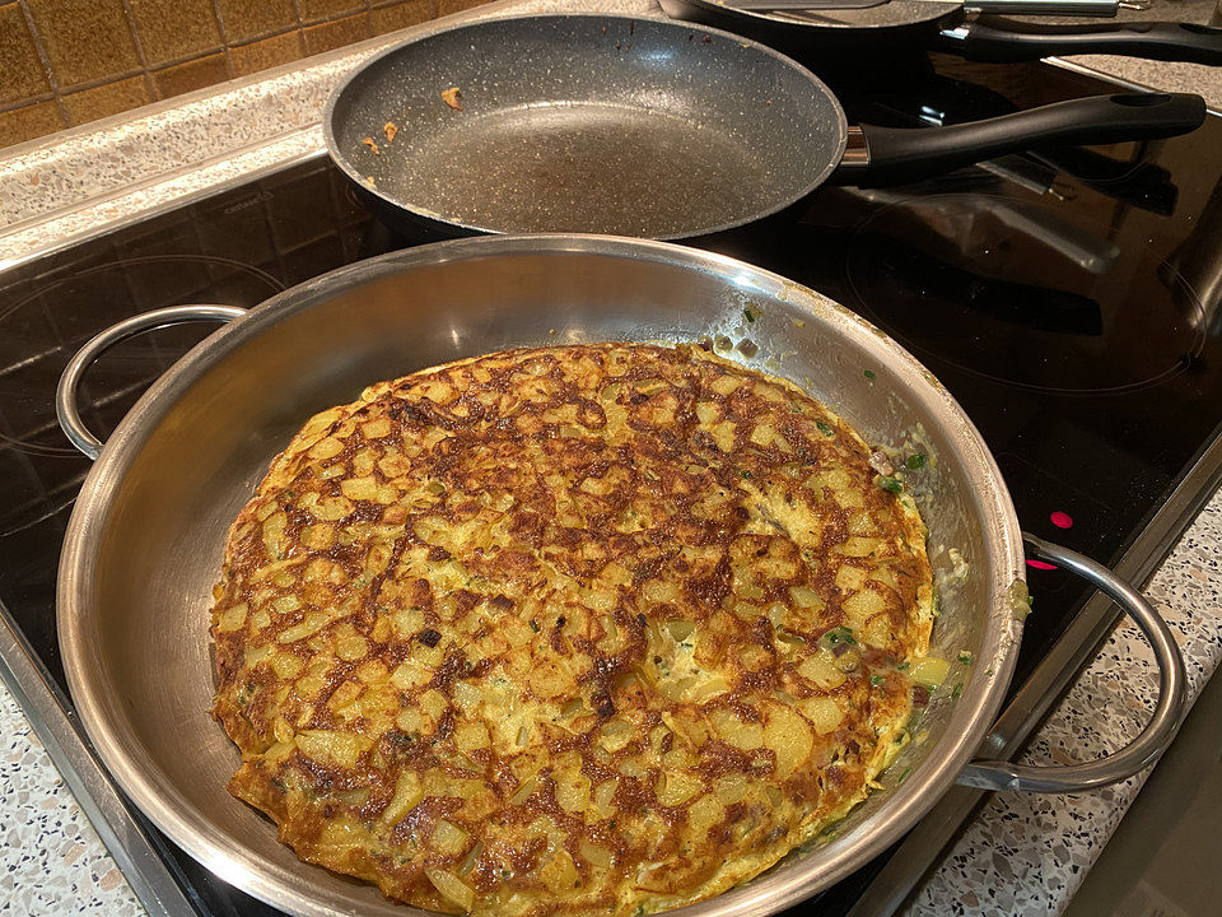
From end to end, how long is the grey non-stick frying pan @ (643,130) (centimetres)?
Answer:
49.7 cm, roughly.
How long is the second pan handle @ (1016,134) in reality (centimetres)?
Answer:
Around 19.4 cm long.
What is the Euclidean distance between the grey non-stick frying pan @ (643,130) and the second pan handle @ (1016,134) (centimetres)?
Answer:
Around 21.0 cm, point to point.
